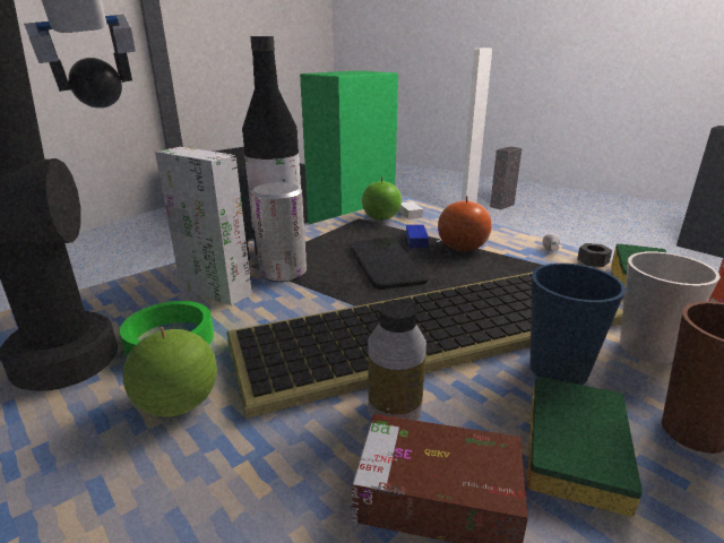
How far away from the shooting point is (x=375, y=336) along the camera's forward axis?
0.39 meters

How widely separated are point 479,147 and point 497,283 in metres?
2.07

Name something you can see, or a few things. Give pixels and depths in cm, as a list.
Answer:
- sponge [583, 447]: 35.6 cm
- block [416, 235]: 76.1 cm
- cup [661, 301]: 45.4 cm
- box [206, 222]: 56.2 cm

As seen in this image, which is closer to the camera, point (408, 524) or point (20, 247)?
point (408, 524)

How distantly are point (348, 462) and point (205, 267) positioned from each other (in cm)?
32.5

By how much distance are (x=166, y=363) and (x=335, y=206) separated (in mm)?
1605

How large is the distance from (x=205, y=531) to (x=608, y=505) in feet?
0.90

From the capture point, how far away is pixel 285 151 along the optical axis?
660 mm

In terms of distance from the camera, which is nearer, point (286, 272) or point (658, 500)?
point (658, 500)

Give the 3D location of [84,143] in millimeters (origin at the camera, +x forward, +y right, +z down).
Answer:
(2497, -1438, -665)

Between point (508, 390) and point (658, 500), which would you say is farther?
point (508, 390)

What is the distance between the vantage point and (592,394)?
16.12 inches

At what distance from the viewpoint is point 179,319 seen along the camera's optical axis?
22.13 inches

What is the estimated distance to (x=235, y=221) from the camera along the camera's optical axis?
0.57 m

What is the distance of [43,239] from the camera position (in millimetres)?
413

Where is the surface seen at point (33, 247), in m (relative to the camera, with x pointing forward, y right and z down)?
(0.417, -0.284, -0.021)

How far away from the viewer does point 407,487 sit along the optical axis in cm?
31.2

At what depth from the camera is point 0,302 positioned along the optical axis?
1.90m
